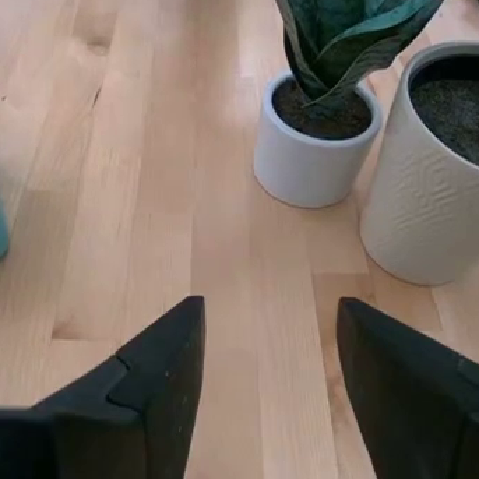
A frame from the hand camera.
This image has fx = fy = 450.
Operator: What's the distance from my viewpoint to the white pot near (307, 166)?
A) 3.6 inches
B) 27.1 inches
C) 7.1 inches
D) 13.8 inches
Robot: D) 13.8 inches
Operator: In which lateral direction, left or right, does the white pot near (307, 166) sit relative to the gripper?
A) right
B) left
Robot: A) right
